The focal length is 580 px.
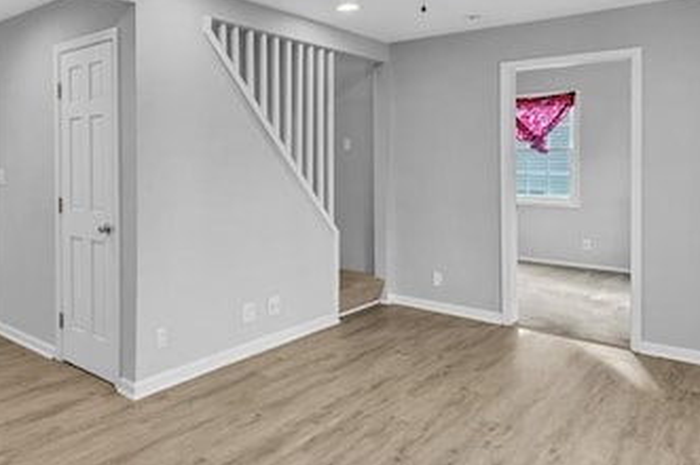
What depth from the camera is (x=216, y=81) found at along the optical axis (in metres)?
3.67

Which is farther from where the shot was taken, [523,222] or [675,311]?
[523,222]

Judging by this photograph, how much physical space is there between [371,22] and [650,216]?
97.2 inches

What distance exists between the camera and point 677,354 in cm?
472

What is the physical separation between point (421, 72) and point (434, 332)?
2.31 metres

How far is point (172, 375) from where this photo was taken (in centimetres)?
355

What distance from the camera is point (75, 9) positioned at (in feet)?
11.2

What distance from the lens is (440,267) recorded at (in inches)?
221

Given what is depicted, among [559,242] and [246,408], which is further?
[559,242]

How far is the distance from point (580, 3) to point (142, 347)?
3846mm

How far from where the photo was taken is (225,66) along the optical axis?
12.2 ft

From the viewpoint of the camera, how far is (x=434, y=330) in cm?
508

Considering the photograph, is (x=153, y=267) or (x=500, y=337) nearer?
(x=153, y=267)

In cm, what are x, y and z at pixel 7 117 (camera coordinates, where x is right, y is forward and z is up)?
(-270, 405, 89)

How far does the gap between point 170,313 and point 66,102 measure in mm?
1582

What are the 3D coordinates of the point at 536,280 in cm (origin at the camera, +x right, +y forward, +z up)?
(200, 730, -48)

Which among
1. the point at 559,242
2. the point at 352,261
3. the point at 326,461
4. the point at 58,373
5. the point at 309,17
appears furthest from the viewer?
the point at 559,242

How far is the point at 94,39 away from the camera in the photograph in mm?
3282

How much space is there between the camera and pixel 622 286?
706 cm

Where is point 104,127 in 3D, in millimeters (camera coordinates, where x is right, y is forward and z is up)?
(-1524, 3316, 644)

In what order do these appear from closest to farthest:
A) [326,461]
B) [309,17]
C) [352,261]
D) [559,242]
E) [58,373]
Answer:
[326,461], [58,373], [309,17], [352,261], [559,242]

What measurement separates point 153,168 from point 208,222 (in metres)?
0.59

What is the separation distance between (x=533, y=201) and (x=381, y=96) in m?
3.41
